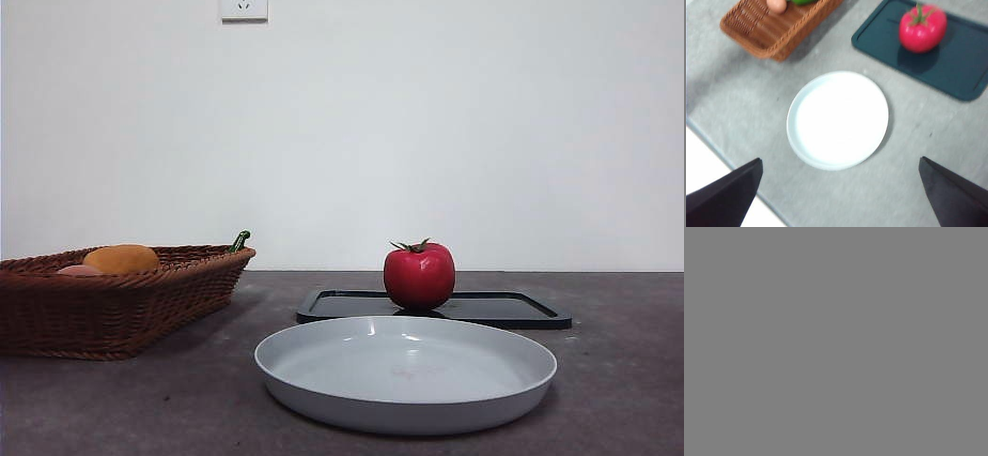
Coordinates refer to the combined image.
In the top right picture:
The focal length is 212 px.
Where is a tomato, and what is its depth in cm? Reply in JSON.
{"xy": [922, 27], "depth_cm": 35.6}
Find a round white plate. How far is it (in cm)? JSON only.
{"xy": [838, 119], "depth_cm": 39.3}
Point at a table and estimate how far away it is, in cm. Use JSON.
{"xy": [743, 99], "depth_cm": 46.5}
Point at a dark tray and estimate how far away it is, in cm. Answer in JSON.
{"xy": [950, 70], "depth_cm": 38.0}
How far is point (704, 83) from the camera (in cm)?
50.9
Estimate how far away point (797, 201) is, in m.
0.355
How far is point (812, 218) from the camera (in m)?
0.340
